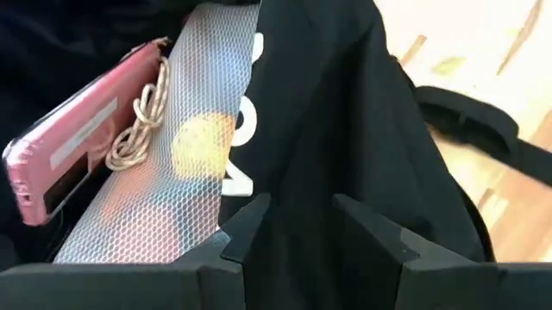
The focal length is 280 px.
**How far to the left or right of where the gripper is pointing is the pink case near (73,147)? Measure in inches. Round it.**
Looks like 6 in left.

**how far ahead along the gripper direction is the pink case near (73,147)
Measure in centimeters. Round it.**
7 cm or so.

